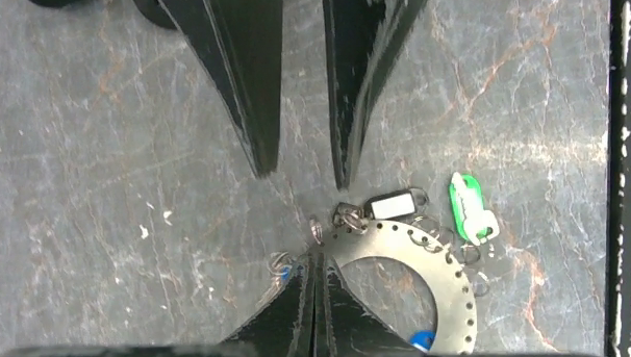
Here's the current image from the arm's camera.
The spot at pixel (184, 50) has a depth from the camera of 388mm.
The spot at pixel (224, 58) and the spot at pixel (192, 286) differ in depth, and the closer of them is the spot at pixel (224, 58).
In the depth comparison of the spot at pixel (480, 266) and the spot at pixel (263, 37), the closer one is the spot at pixel (263, 37).
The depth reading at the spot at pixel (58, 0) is 391mm.
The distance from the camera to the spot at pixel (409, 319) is 322mm.
